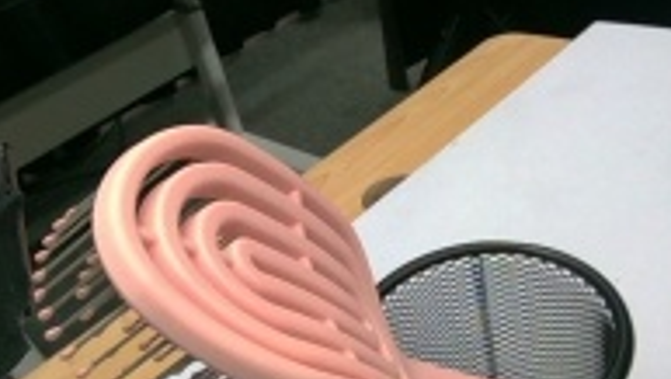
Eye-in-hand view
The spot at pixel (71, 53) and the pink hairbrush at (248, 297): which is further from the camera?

spot at pixel (71, 53)

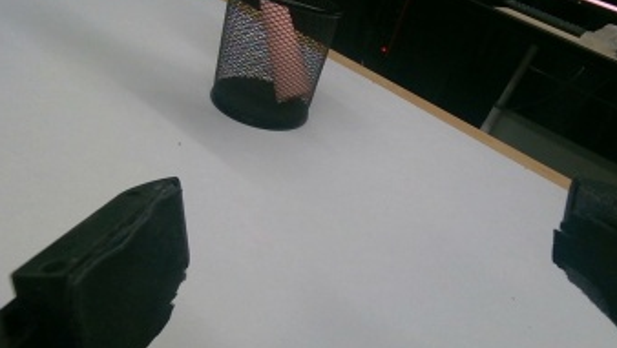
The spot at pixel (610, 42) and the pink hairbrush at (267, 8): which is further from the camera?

spot at pixel (610, 42)

